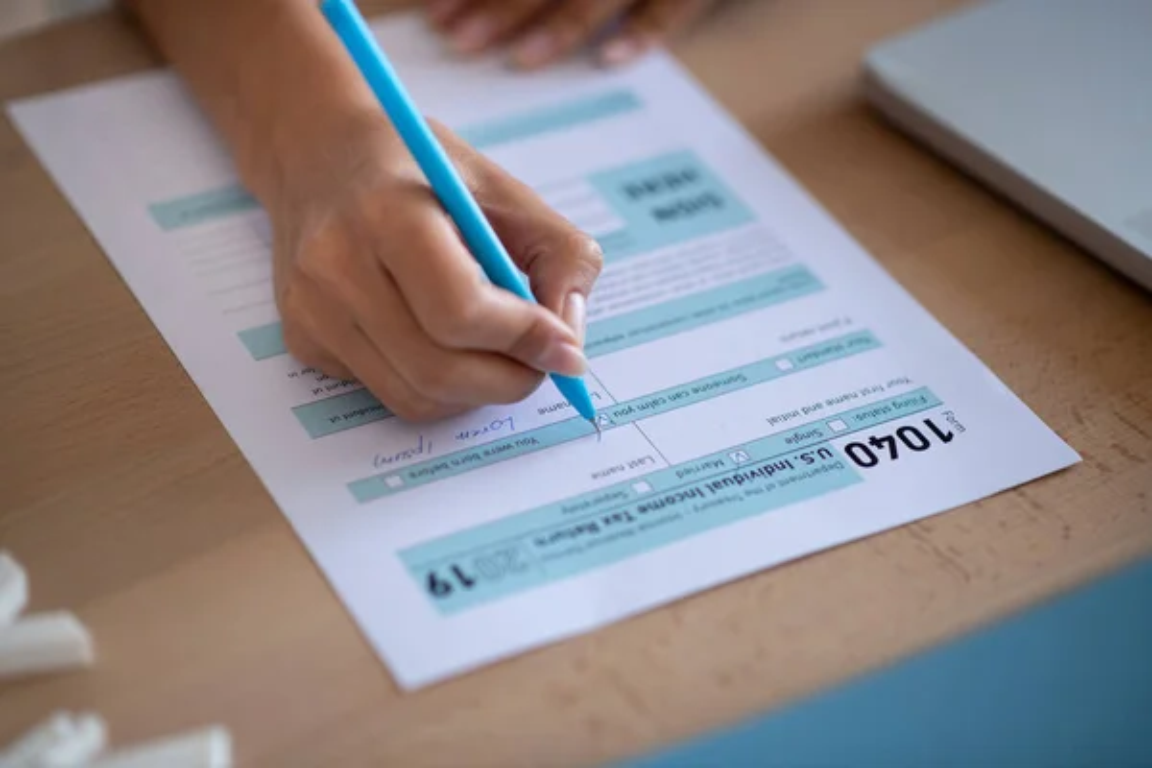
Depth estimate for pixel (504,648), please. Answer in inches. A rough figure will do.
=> 23 in, roughly.
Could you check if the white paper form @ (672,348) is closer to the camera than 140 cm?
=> yes
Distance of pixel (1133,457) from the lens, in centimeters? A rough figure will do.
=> Somewhere near 66 cm.
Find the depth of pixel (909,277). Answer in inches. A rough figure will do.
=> It's roughly 28 in from the lens.
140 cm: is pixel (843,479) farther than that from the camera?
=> no
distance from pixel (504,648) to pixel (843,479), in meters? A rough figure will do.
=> About 0.12 m apart.
